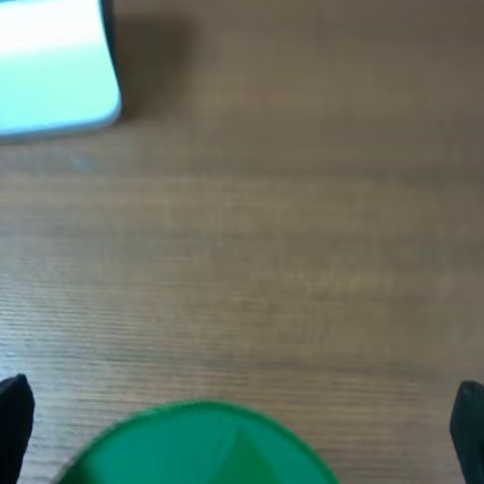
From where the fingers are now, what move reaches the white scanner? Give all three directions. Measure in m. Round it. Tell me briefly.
The fingertips need to go 0.11 m to the left, 0.07 m up and 0.16 m forward.

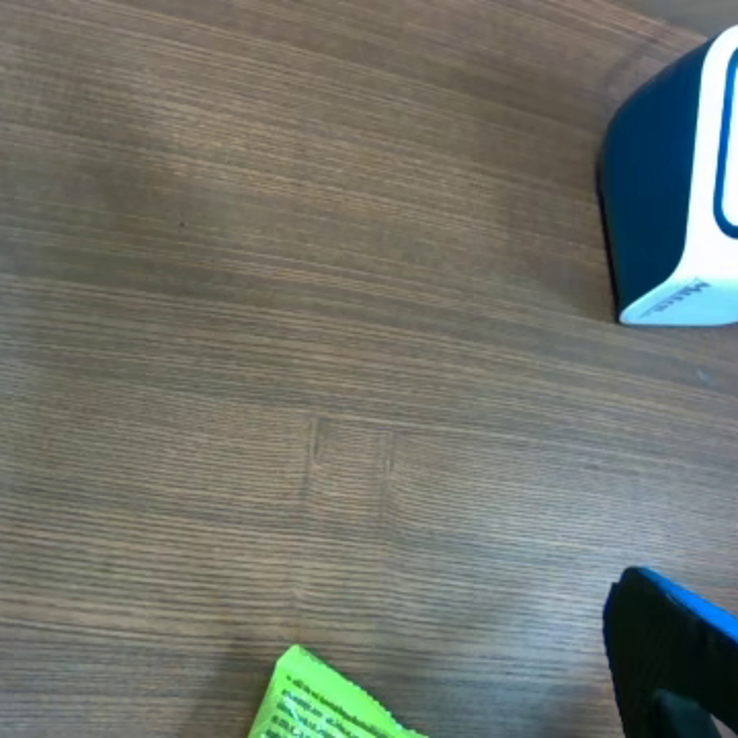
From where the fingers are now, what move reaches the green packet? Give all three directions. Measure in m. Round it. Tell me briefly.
The fingertips need to go 0.02 m to the right, 0.15 m down and 0.10 m forward.

